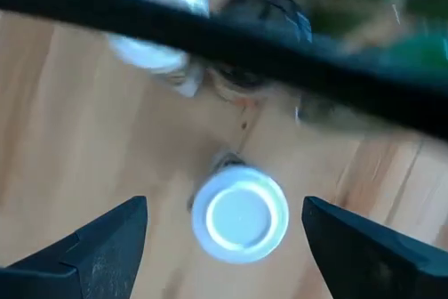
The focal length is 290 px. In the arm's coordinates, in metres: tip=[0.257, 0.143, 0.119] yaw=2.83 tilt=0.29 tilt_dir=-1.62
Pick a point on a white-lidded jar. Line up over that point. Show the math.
White-lidded jar: at (240, 216)
Spot straight below the gripper: (223, 196)
Gap right in the image ≈ 0.007 m
Gap up in the image ≈ -0.009 m
Image right, in the arm's axes = (cos(yaw), sin(yaw)) = (cos(2.83), sin(2.83)) = (-0.952, 0.307)
Image up, in the arm's axes = (-sin(yaw), cos(yaw)) = (-0.307, -0.952)
Move = gap right × image right + gap up × image up = 0.007 × (-0.952, 0.307) + (-0.009) × (-0.307, -0.952) = (-0.004, 0.011) m
Target = tip + move = (0.257, 0.143) + (-0.004, 0.011) = (0.253, 0.154) m
Length of the move = √((-0.004)² + 0.011²) = 0.012 m
Lined up to begin with (within 0.02 m)? 0.012 < 0.02, so yes
